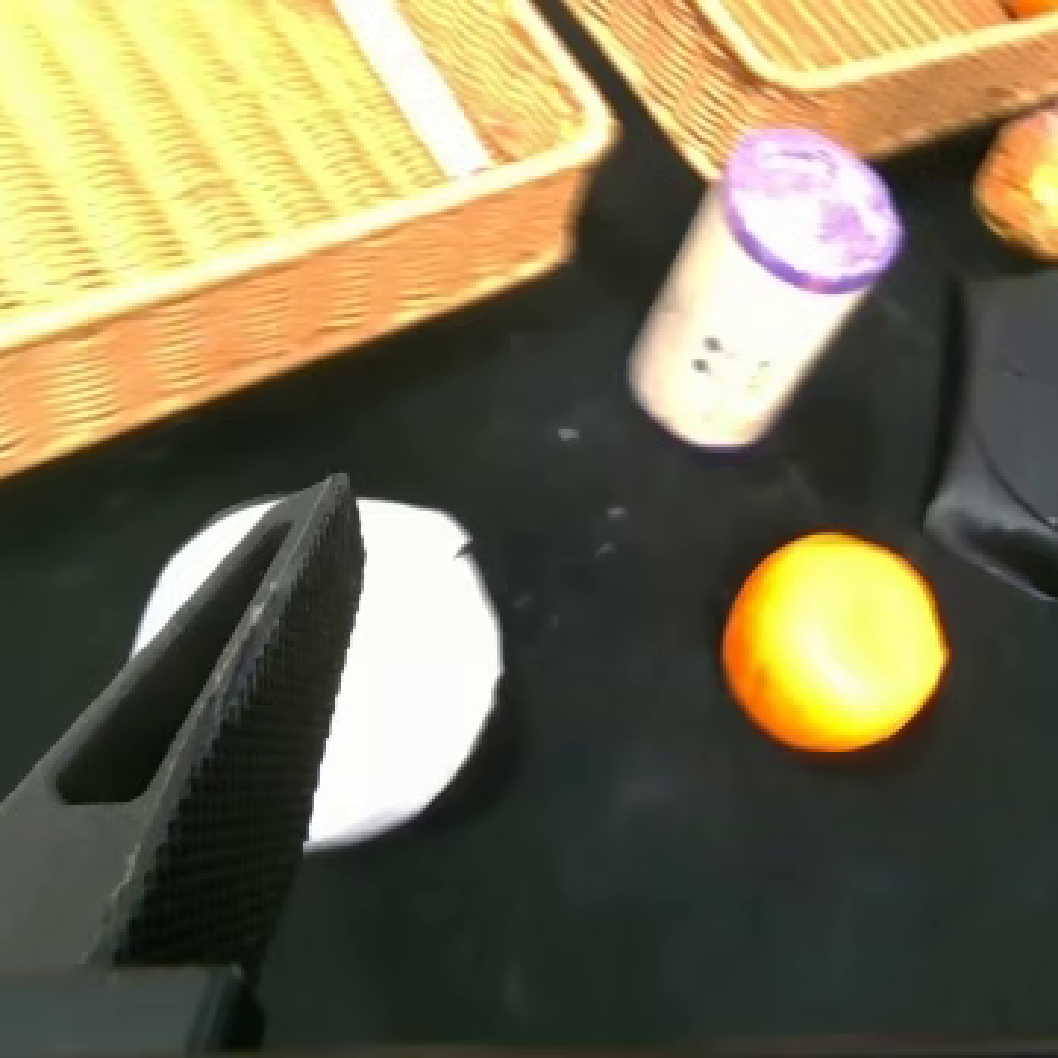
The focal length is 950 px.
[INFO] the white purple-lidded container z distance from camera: 30 cm
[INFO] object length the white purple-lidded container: 12 cm
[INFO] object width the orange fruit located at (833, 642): 8 cm
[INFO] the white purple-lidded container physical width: 6 cm
